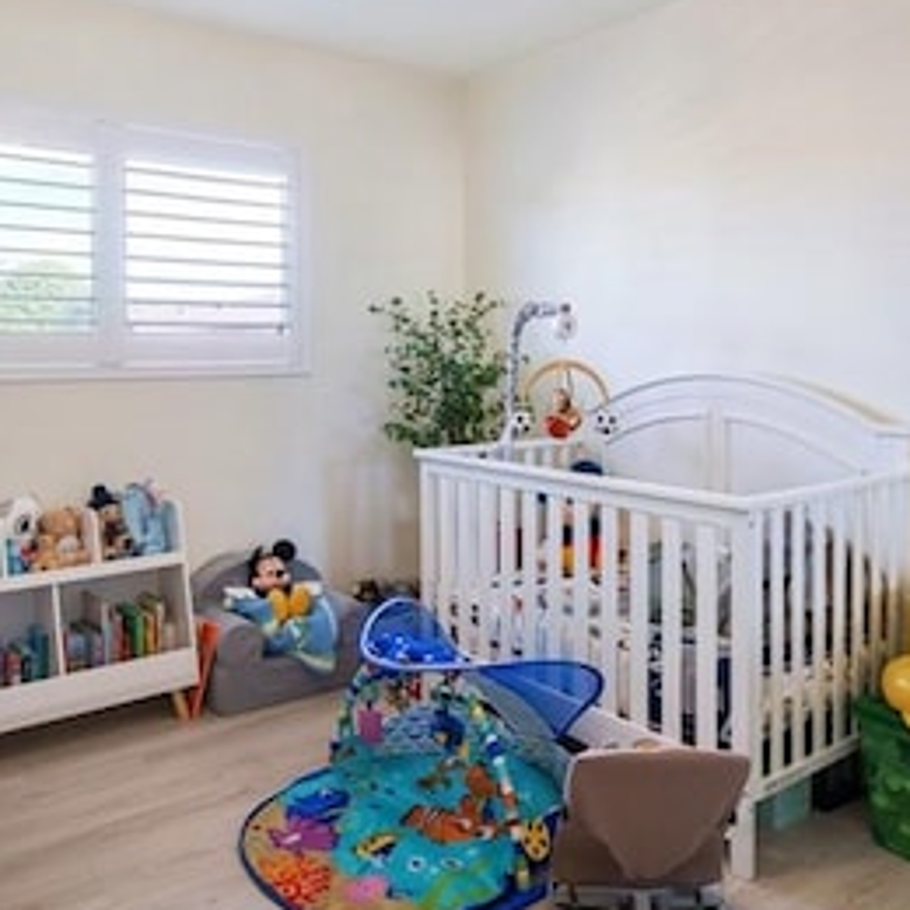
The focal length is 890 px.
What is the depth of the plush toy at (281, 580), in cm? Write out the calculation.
Opposite edges: (283, 538), (283, 624)
Real size ~ 32.9 cm
Size in pixels = 624 - 538 = 86 px
Depth = focal length * real size / size in pixels = 890 * 32.9 / 86 = 340.5 cm
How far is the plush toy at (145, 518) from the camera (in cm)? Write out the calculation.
Opposite edges: (140, 480), (156, 555)
Real size ~ 27.3 cm
Size in pixels = sqrt((156 - 140)**2 + (555 - 480)**2) = 77 px
Depth = focal length * real size / size in pixels = 890 * 27.3 / 77 = 315.5 cm
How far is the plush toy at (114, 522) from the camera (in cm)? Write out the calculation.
Opposite edges: (101, 484), (120, 559)
Real size ~ 27.6 cm
Size in pixels = sqrt((120 - 101)**2 + (559 - 484)**2) = 77 px
Depth = focal length * real size / size in pixels = 890 * 27.6 / 77 = 319.0 cm
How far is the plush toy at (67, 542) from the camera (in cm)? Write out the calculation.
Opposite edges: (62, 505), (62, 569)
Real size ~ 21.8 cm
Size in pixels = 569 - 505 = 64 px
Depth = focal length * real size / size in pixels = 890 * 21.8 / 64 = 303.2 cm
